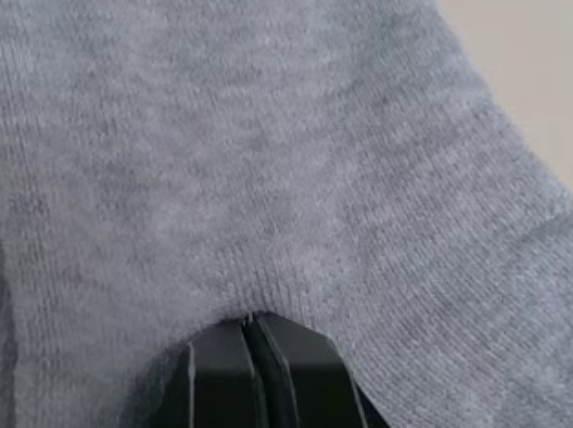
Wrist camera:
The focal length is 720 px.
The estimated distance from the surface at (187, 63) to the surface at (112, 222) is 29 mm.
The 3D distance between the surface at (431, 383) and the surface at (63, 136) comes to 57 mm.
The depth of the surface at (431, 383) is 93 mm.
